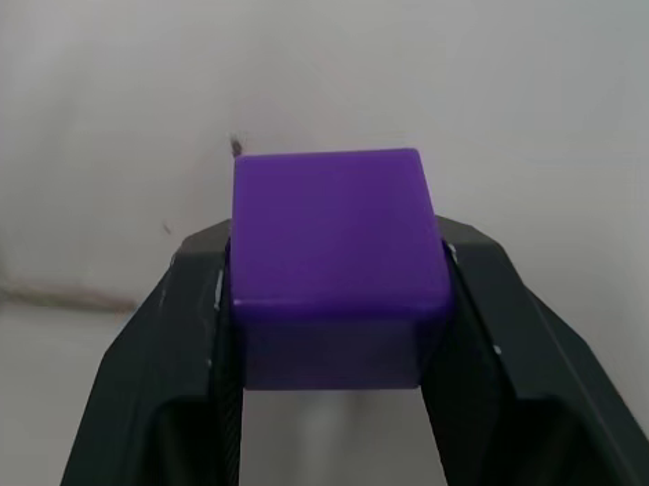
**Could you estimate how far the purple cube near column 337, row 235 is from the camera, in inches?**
2.9in

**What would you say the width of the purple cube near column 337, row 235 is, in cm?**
2.8cm

